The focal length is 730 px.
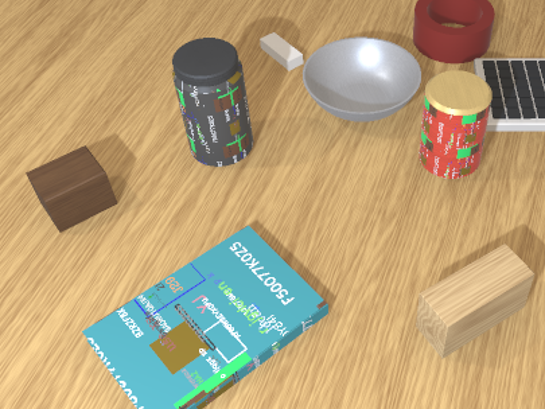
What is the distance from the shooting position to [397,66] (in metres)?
0.941

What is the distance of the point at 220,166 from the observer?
87.7 cm

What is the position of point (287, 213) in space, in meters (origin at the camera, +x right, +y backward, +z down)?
(0.017, -0.830, 0.010)

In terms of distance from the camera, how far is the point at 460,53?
96.1 cm

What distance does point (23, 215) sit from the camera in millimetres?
861

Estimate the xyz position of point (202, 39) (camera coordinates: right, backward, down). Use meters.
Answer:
(-0.076, -0.820, -0.182)

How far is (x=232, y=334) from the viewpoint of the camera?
2.347 ft

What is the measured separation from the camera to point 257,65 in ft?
3.292

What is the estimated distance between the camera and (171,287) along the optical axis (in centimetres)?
75.8

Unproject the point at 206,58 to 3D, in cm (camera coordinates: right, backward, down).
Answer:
(-7.0, -79.8, -15.7)

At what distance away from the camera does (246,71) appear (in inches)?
39.21

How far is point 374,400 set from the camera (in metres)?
0.676
